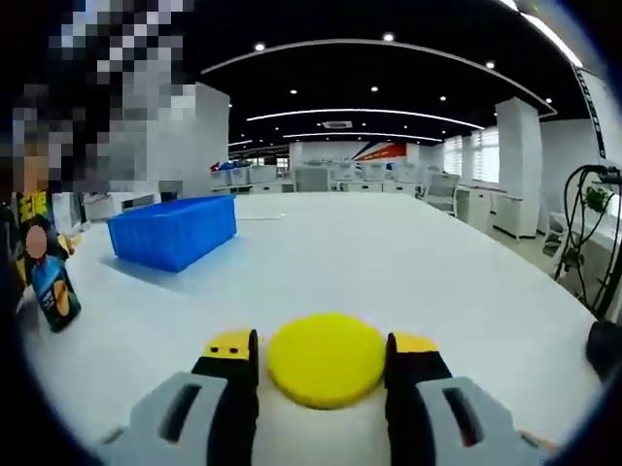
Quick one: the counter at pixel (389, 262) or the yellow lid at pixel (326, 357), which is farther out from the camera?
counter
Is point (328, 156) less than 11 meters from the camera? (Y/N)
Y
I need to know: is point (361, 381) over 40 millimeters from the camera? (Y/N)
Y
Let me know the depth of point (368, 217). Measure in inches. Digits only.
17.9
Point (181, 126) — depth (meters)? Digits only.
2.119
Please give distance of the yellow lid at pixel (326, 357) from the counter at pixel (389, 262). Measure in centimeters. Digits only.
16.1
